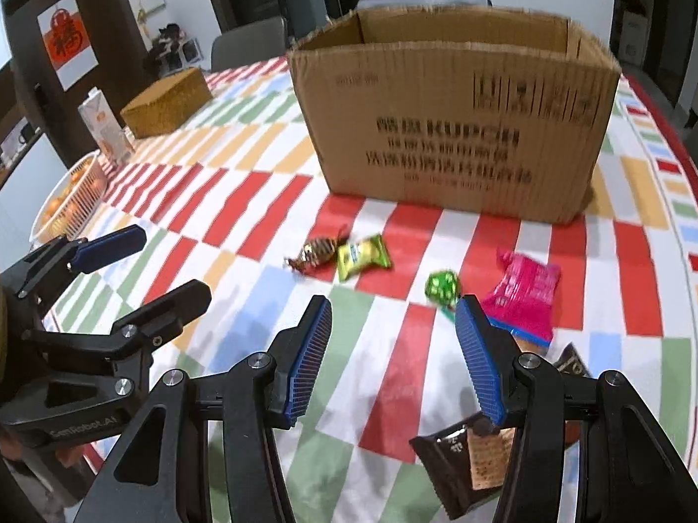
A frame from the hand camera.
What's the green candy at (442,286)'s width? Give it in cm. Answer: 2.5 cm
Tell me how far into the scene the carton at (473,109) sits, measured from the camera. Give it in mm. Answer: 186 mm
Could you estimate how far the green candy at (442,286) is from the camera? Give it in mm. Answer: 204 mm
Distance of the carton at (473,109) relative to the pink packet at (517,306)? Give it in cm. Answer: 13.1 cm
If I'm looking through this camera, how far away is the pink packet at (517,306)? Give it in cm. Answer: 18.0 cm
